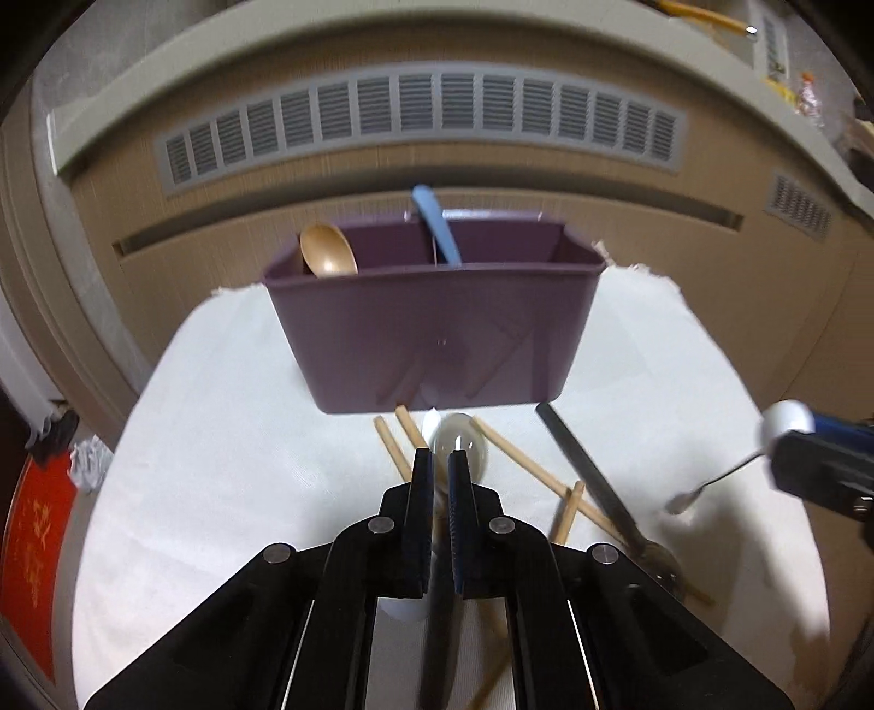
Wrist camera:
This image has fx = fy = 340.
### Which edge of the photo, left or right, is the white cloth at [229, 462] farther from?
right

### Which side of the photo is the white cloth at [229, 462] not on, left or right?
right

